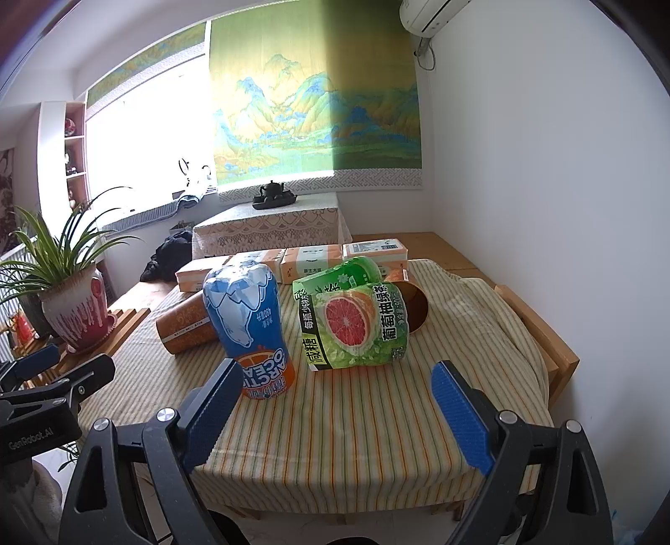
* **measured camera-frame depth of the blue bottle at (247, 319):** 19.4 cm
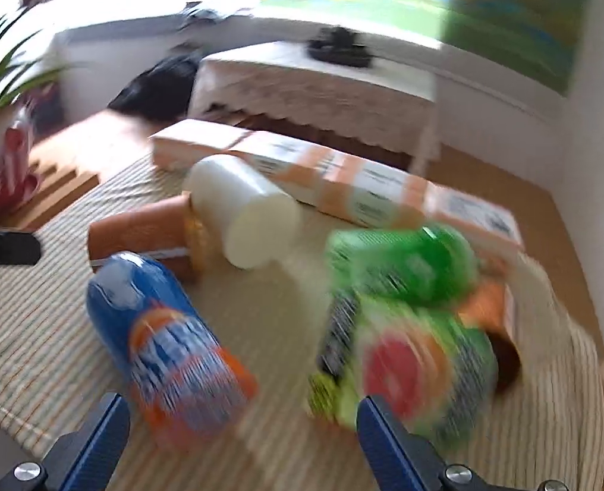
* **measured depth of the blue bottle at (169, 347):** 17.6 cm
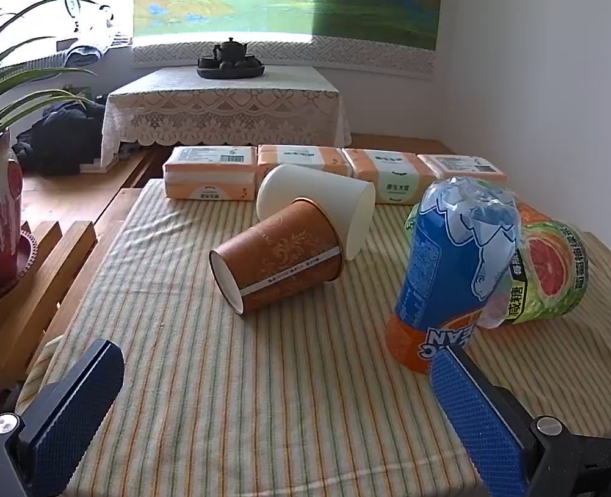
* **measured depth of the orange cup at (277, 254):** 26.8 cm
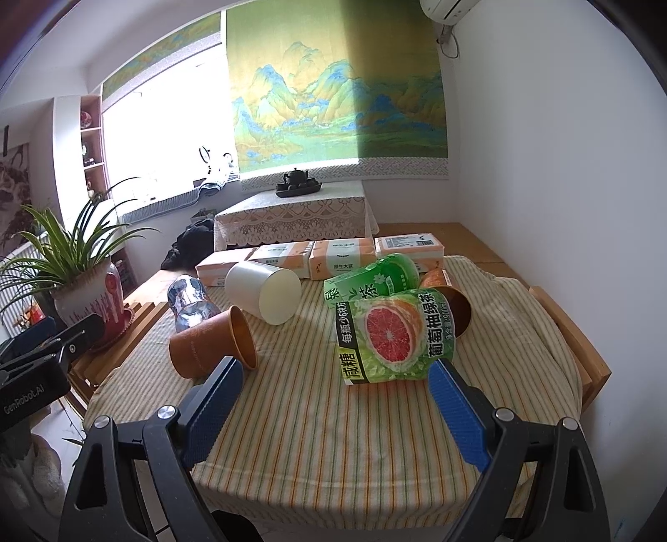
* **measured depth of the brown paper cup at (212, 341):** 23.3 cm
